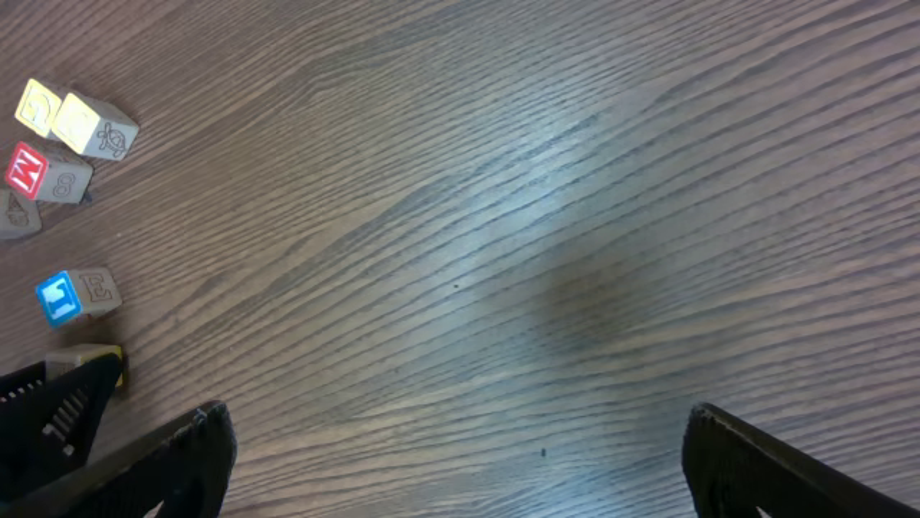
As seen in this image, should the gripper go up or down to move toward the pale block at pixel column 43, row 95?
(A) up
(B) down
A

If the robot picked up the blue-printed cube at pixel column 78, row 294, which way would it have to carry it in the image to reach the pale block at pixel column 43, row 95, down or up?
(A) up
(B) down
A

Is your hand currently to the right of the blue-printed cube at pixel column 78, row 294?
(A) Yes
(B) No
A

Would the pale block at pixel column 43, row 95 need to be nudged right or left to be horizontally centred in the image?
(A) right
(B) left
A

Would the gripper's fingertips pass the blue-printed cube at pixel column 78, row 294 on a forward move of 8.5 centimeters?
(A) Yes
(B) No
B

